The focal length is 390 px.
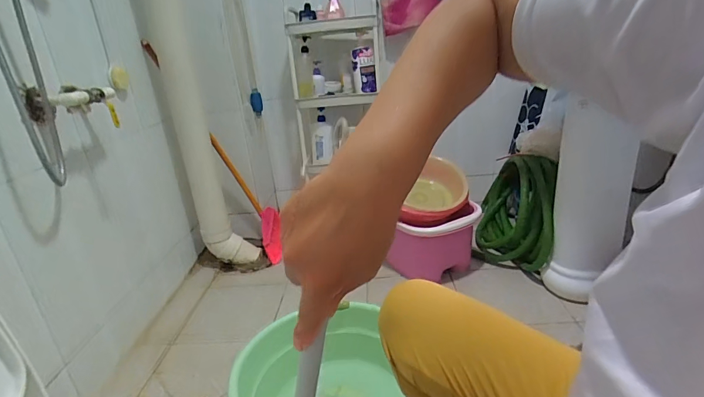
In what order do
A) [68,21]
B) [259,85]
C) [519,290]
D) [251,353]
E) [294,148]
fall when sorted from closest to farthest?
1. [251,353]
2. [68,21]
3. [519,290]
4. [259,85]
5. [294,148]

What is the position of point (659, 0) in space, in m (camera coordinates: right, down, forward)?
(0.171, -0.111, 0.220)

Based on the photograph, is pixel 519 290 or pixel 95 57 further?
pixel 519 290

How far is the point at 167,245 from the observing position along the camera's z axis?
1.37 metres

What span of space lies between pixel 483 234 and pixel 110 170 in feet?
4.23

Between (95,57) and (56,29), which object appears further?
(95,57)

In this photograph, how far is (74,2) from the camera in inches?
40.15

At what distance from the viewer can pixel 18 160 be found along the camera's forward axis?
82.9 cm

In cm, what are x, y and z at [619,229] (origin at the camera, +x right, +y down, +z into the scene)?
(76.4, 8.8, 112.5)

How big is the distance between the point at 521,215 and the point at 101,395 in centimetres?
131.0

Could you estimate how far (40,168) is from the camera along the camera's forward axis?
85.7 centimetres

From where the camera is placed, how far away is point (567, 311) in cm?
112.3

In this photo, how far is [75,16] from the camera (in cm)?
101.8

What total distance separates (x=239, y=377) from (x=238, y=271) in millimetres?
651

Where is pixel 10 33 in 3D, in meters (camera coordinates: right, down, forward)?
(-0.711, -0.344, 0.822)

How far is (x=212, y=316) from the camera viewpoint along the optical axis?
121.9 centimetres

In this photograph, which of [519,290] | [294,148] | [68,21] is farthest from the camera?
[294,148]

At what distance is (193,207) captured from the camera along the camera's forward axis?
1542mm

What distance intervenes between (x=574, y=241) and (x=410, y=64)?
1081 millimetres

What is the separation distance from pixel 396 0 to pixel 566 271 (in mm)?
1165

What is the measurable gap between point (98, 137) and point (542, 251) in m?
1.33

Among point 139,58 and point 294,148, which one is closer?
point 139,58

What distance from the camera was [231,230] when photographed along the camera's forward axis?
1.56 meters
